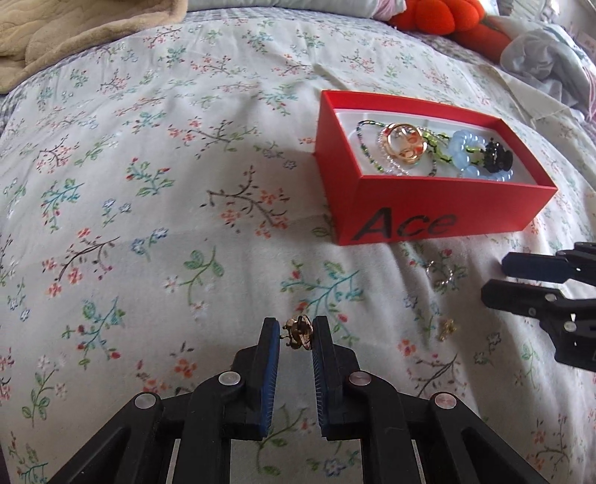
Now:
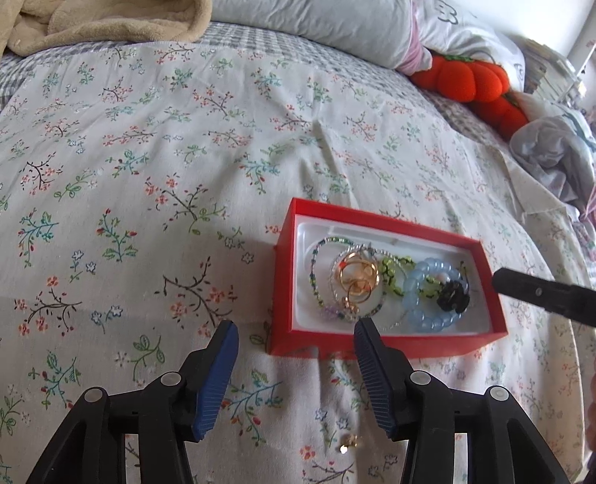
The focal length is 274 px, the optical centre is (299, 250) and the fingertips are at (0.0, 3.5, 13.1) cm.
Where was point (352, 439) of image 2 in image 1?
[449, 324]
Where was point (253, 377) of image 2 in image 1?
[327, 269]
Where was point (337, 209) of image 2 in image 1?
[369, 96]
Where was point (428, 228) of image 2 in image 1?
[454, 108]
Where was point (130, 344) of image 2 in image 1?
[181, 265]
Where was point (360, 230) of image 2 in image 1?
[393, 115]
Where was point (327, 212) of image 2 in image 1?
[360, 100]
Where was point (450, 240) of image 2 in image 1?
[476, 120]
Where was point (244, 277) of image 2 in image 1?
[291, 180]
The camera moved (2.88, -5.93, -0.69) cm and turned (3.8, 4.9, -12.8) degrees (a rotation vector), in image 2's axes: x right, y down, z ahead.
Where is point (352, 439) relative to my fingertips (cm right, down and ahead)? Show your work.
Same point in image 1: (449, 324)
Lens distortion: too large to triangulate
Depth ~ 15.6 cm
Right of the camera ~ 3.8 cm
Down from the camera ~ 13.2 cm
Offset = (right, down, depth) - fingertips = (3.8, 13.2, 15.6) - (0.0, 3.5, 13.1) = (3.8, 9.7, 2.5) cm
Would closing now pinch that exact spot? no
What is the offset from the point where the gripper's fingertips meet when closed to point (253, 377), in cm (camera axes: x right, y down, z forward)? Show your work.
Same point in image 1: (327, 269)
Lens distortion: too large to triangulate
Depth ~ 16.2 cm
Right of the camera ~ -2.9 cm
Down from the camera ~ 8.2 cm
Offset = (right, down, depth) - fingertips = (-2.9, 8.2, 16.2) - (0.0, 3.5, 13.1) = (-2.9, 4.7, 3.1) cm
Would closing now pinch that exact spot? no
